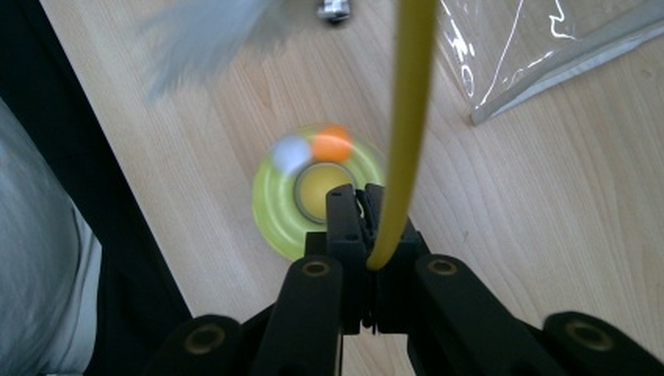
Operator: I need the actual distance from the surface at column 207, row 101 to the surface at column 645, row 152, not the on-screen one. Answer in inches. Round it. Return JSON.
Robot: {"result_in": 14}
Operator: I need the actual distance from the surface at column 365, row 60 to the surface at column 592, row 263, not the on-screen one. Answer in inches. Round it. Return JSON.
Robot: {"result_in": 10}
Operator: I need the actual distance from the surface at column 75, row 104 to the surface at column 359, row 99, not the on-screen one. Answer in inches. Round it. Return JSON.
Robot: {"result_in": 9}
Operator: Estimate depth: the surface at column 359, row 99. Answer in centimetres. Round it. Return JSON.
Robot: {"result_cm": 27}
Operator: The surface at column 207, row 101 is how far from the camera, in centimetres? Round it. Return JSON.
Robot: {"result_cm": 26}
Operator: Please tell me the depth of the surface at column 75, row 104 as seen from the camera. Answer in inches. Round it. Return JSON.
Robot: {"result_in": 11}
